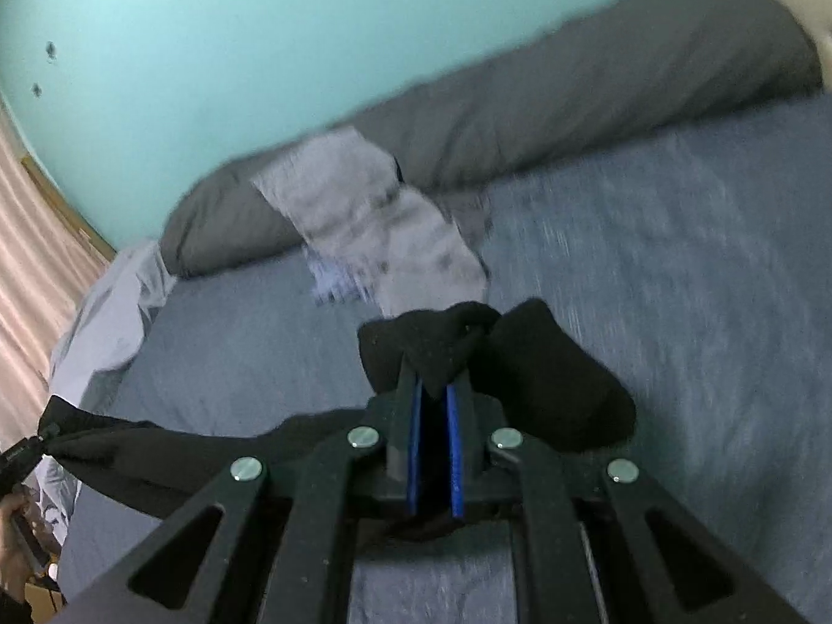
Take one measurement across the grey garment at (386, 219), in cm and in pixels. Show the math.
True span ≈ 19.1 cm
Edges: (342, 263), (416, 191)
Span in pixels = √((416 − 342)² + (263 − 191)²) = 103 px
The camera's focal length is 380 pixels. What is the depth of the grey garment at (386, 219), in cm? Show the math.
Depth = focal length × true span ÷ span in pixels = 380 × 19.1 ÷ 103 = 70.5 cm
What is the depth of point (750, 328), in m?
0.300
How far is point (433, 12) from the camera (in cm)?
78.3
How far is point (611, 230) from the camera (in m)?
0.499
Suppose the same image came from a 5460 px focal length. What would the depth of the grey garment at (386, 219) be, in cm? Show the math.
Depth = focal length × true span ÷ span in pixels = 5460 × 19.1 ÷ 103 = 1012.5 cm
